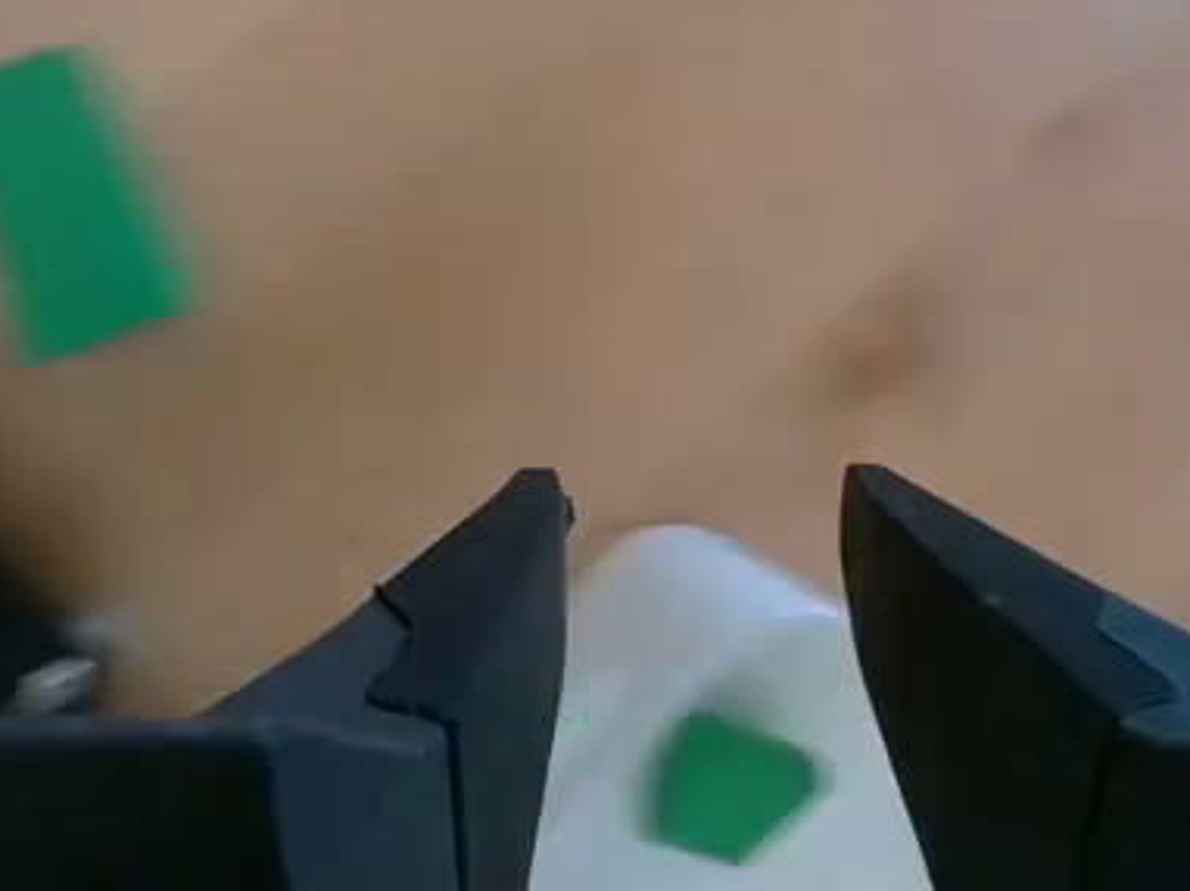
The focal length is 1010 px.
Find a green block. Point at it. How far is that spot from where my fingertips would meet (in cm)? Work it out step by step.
Where the fingertips would meet: pixel (690, 518), depth: about 11.0 cm
Green block: pixel (95, 281), depth: about 21.5 cm
Ahead = object depth - fingertip depth = 21.5 - 11.0 = 10.5 cm
Right of the fingertips: about -11.8 cm
Down from the fingertips: about -3.2 cm
Total distance = sqrt(ahead^2 + right^2 + down^2) = sqrt(10.5^2 + (-11.8)^2 + (-3.2)^2) = 16.1 cm
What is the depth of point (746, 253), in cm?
25.5
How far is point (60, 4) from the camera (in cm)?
20.6
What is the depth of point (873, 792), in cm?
27.7
